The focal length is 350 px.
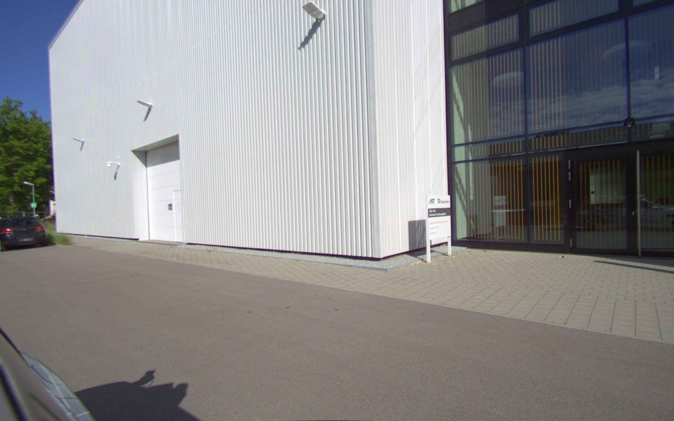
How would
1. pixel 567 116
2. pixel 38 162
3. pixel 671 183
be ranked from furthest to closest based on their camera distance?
pixel 38 162
pixel 567 116
pixel 671 183

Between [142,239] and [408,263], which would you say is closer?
[408,263]

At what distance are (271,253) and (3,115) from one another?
47879mm

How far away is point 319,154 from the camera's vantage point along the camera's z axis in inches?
351

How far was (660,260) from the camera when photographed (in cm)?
726

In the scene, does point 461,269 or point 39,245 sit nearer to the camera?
point 461,269

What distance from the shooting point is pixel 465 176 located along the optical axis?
38.0 feet

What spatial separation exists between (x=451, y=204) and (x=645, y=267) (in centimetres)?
379

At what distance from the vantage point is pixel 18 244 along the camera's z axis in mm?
15708

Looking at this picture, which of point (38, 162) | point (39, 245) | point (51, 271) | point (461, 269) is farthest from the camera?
point (38, 162)

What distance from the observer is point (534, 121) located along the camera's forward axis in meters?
9.12

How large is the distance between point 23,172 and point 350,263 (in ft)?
152

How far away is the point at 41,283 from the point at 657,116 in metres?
14.0

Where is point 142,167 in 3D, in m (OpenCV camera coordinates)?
(-9.49, -2.04, 17.55)

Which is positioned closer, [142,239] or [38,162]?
[142,239]

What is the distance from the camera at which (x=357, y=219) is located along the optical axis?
26.8 feet

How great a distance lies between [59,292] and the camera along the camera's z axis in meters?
6.85

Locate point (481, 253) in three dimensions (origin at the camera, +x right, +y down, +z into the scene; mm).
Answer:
(3891, 1116, 9085)

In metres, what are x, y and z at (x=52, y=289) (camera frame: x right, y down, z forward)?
(-5.70, 1.59, 7.15)

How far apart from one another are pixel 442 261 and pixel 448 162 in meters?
3.71

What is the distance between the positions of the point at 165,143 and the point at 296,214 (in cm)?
973

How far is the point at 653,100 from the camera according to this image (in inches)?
303

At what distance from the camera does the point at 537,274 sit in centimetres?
620
